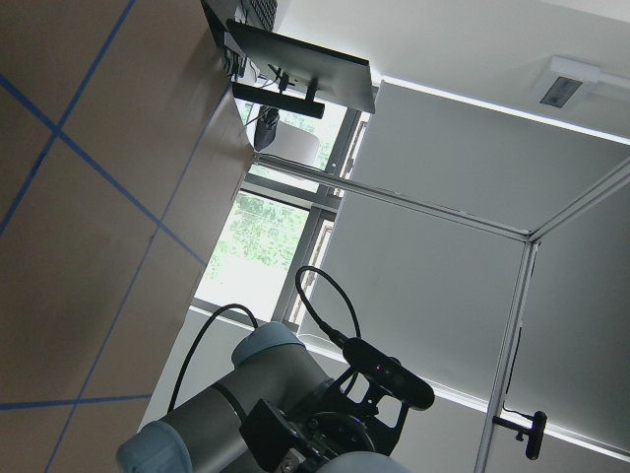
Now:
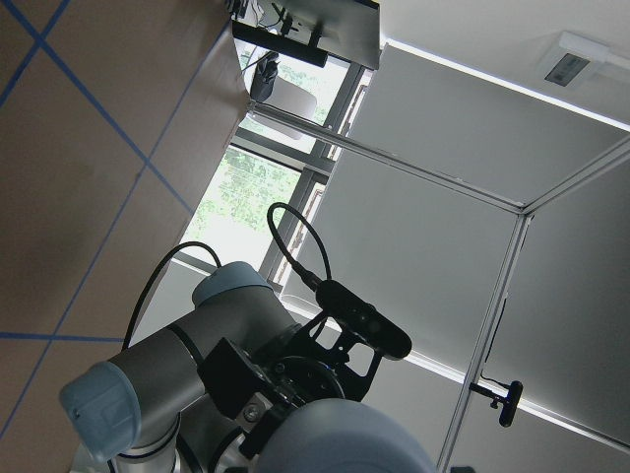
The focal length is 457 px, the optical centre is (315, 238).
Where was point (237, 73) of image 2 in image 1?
[240, 129]
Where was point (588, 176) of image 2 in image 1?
[588, 203]
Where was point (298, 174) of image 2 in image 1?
[306, 213]
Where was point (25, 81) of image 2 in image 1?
[44, 168]
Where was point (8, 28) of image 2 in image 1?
[28, 124]
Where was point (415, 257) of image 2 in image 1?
[429, 287]
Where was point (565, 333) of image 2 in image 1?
[588, 353]
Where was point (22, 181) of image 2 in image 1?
[44, 259]
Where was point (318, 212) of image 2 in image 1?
[328, 248]
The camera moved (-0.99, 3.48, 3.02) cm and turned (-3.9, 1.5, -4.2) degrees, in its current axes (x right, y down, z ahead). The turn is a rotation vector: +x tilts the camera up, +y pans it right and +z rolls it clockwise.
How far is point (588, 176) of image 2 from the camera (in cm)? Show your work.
Same point in image 1: (588, 203)
Lens distortion: small
Without the rotation = (588, 203) rotated by (3.9, -1.5, 4.2) degrees = (577, 192)
Disparity in y = 192 - 176 = 16 px
Pixels from centre = 192 - 238 = -46 px
Depth = (focal length * move down - pixels from centre * move ahead) / disparity = (457 * 3.48 - (-46) * 3.02) / 16 = (1590.36 - (-138.92)) / 16 = 1729.28 / 16 = 108.1 cm
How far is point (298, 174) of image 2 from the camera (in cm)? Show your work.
Same point in image 1: (306, 213)
Lens distortion: small
Without the rotation = (306, 213) rotated by (3.9, -1.5, 4.2) degrees = (297, 181)
Disparity in y = 181 - 174 = 7 px, too small to triangulate
Depth by eye ~ 287.1 cm
